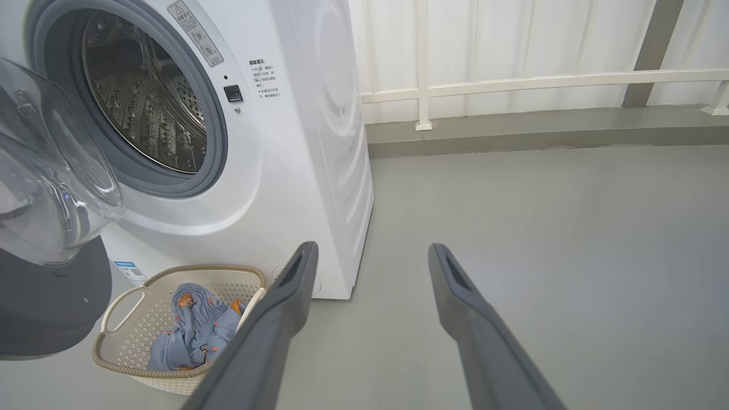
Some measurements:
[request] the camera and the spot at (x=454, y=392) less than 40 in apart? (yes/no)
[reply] yes
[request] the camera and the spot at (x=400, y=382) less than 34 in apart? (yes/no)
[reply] yes
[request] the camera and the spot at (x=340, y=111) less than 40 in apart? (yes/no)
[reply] yes
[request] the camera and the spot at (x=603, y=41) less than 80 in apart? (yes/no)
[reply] yes
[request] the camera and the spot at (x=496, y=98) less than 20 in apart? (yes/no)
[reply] no
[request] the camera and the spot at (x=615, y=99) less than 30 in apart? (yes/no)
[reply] no
